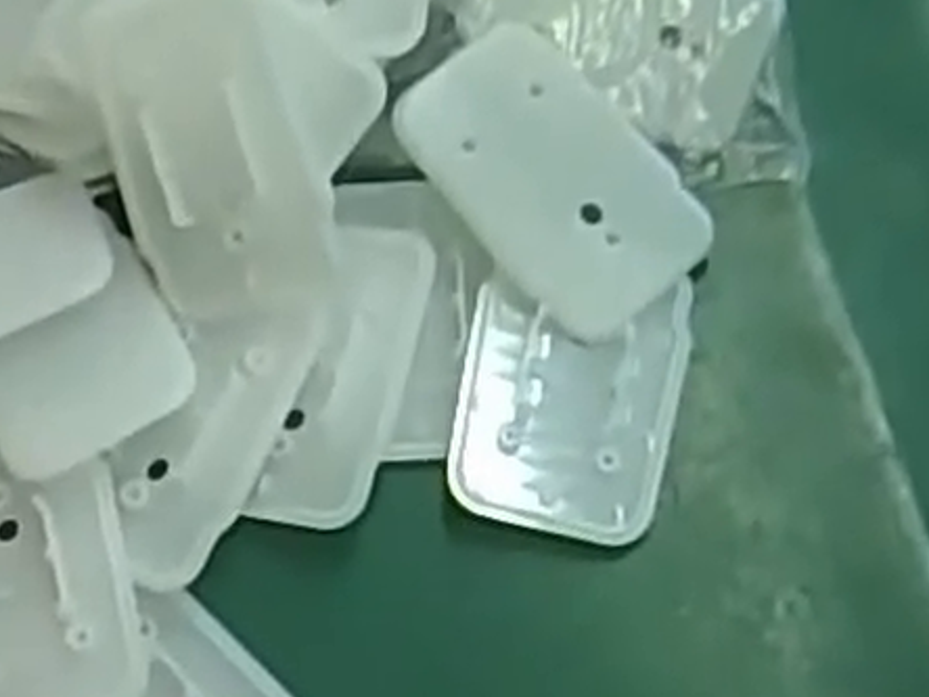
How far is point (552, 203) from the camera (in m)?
0.35
